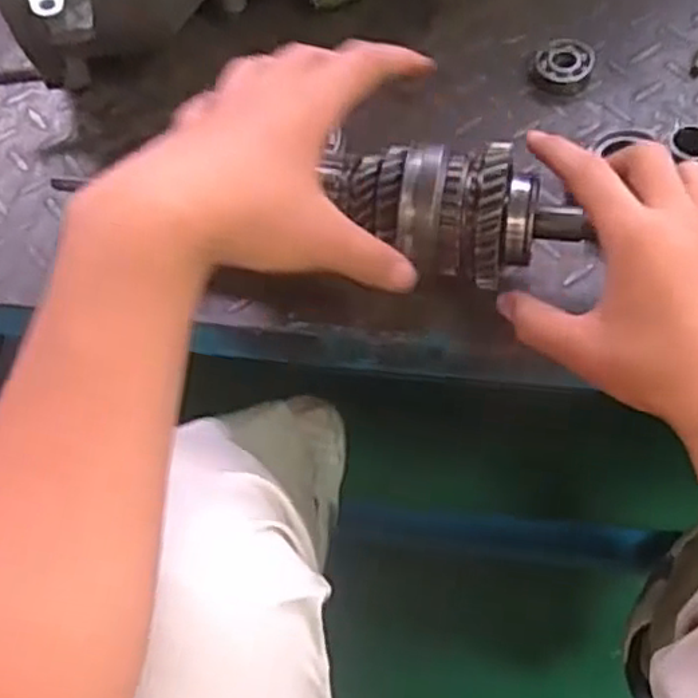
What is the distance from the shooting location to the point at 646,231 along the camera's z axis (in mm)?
384

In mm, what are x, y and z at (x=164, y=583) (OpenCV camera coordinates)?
(-74, 95, 329)

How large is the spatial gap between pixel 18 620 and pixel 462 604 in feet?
2.420

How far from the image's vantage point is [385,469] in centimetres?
101.2

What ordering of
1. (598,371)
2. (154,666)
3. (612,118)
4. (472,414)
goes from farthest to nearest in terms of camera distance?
(472,414)
(612,118)
(598,371)
(154,666)

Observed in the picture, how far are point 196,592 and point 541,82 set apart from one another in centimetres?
41.1

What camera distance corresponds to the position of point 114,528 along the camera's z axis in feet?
1.005

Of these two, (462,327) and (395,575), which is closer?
(462,327)

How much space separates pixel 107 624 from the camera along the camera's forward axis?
304 mm

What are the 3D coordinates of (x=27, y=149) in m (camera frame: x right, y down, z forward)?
(-0.216, -0.133, 0.586)

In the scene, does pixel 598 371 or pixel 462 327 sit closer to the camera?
pixel 598 371

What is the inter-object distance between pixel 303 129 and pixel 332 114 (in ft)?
0.070

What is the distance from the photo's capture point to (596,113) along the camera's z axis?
0.553 m

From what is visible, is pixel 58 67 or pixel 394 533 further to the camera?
pixel 394 533

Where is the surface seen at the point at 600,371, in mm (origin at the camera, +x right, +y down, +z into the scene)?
(122, 11, 388)

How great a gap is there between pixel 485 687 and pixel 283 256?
28.64 inches

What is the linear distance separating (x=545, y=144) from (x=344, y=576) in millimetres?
717

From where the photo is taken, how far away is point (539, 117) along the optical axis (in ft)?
1.827

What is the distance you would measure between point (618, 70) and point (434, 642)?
67.6 cm

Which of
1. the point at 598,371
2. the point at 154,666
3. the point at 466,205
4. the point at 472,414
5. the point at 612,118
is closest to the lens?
the point at 154,666

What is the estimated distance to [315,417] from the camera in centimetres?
89.2

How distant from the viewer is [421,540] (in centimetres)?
99.2

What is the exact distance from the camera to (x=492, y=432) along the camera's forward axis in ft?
3.141
